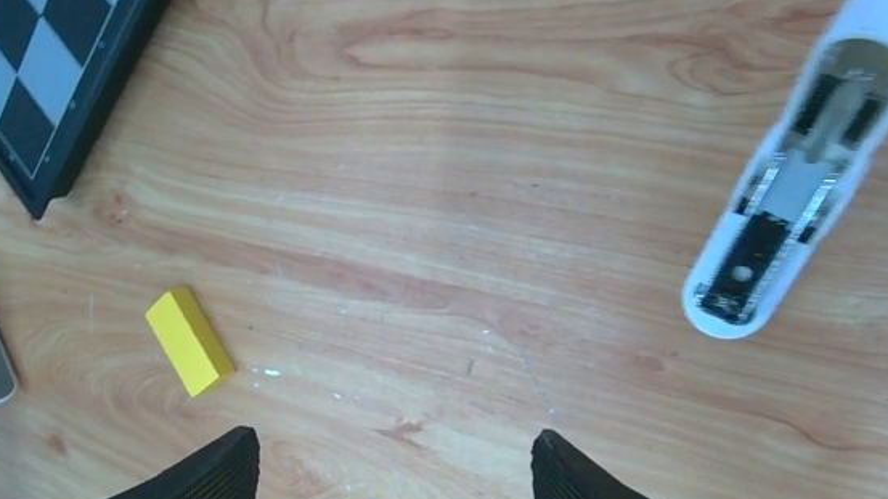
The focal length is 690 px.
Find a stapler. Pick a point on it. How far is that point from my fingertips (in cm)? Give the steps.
Where the fingertips would meet: pixel (393, 443), depth ≈ 14.9 cm
Stapler: pixel (879, 50), depth ≈ 14.0 cm
Forward = object depth - fingertip depth = 14.0 - 14.9 = -0.9 cm
Right of the fingertips ≈ 9.9 cm
Down from the fingertips ≈ -8.1 cm
Straight-line distance = √(forward² + right² + down²) = √((-0.9)² + 9.9² + (-8.1)²) = 12.8 cm
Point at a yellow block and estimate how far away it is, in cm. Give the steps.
Location: (188, 339)
Opposite edges: (164, 296), (213, 384)
Apparent size = √((213 - 164)² + (384 - 296)²) = 101 px
Physical size ≈ 5.0 cm
Distance from the camera = focal length · physical size / apparent size = 690 · 5.0 / 101 = 34.2 cm
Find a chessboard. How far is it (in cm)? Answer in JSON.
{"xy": [28, 39], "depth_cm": 32.9}
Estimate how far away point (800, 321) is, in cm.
21.9
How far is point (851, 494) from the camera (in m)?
0.224
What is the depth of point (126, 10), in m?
0.295
